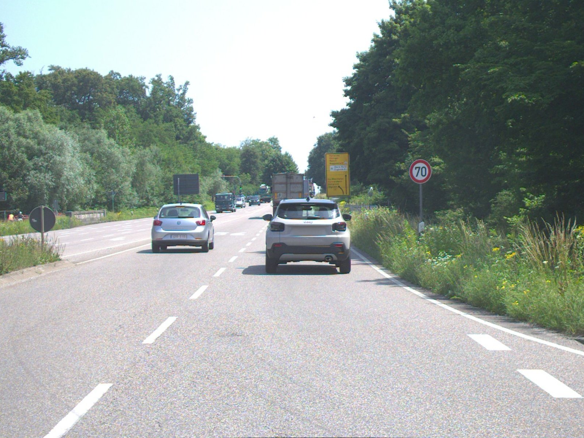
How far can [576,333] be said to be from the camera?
559 inches

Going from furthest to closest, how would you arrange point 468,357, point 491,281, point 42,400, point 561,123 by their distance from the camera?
point 561,123, point 491,281, point 468,357, point 42,400

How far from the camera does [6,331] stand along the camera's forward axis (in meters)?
14.4

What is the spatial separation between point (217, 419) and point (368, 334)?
5.88 metres

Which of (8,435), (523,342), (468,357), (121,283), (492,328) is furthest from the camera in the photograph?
(121,283)

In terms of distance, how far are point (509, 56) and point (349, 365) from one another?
73.6ft

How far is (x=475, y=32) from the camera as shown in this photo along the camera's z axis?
34.0 metres

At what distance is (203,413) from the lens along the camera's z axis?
9109mm

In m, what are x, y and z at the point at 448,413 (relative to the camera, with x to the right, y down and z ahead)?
(1.16, 1.43, 9.27)

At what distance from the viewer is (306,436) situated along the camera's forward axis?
27.3ft

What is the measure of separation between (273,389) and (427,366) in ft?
6.95

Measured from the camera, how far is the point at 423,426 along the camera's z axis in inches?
341

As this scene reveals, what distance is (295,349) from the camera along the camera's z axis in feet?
42.7

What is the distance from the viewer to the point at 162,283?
2291 cm

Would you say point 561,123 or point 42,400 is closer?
point 42,400

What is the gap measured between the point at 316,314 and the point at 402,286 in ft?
19.1

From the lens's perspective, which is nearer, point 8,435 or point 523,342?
point 8,435

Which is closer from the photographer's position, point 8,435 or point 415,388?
point 8,435

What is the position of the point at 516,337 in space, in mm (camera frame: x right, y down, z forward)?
(2570, 1344, 14308)

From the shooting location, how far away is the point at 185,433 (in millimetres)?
8313

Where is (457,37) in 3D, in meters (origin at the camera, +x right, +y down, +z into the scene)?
(4.54, -4.95, 34.13)

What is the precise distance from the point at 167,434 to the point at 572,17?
83.5ft

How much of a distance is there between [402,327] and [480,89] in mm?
19753
